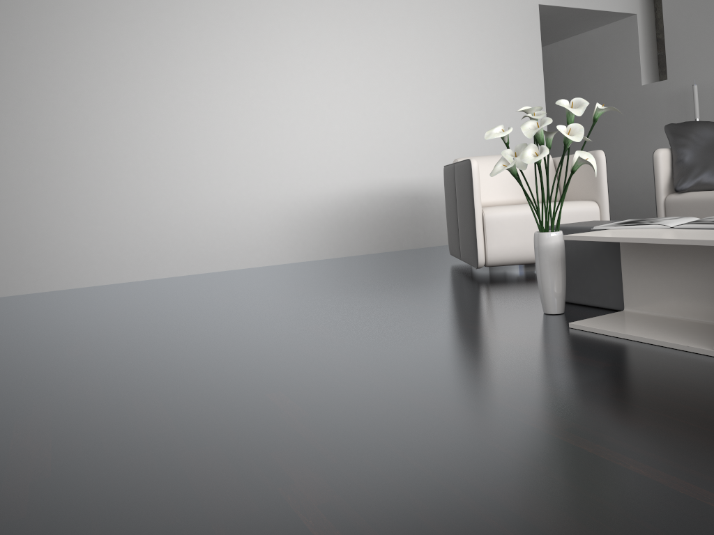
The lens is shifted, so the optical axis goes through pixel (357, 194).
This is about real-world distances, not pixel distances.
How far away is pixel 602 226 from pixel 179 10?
351cm

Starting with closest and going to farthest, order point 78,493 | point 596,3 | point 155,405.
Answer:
point 78,493, point 155,405, point 596,3

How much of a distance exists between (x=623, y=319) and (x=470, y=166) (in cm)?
144

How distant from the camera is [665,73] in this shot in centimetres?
673

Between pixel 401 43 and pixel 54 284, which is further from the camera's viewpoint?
pixel 401 43

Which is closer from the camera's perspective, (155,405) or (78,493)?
(78,493)

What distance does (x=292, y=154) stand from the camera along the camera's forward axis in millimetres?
4877

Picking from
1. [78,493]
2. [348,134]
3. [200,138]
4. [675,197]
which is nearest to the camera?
[78,493]

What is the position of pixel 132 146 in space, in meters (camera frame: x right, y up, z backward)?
(-1.59, 0.34, -4.35)

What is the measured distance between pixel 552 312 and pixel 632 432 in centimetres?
113

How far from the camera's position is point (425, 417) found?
135 cm

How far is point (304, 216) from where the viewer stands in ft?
16.1

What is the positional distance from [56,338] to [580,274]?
2132mm

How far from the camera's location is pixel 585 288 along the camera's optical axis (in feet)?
7.93

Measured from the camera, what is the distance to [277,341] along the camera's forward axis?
7.14 ft

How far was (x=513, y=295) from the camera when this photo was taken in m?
2.78

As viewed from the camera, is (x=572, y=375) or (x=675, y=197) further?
(x=675, y=197)

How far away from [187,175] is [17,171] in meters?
1.09

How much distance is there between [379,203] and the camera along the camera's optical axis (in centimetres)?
521

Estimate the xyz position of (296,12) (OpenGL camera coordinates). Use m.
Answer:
(-0.48, 1.46, -4.93)

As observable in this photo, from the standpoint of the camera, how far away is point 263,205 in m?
4.76

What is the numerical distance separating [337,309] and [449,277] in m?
0.96

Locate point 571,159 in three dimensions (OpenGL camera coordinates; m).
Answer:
(1.31, 0.21, -3.75)
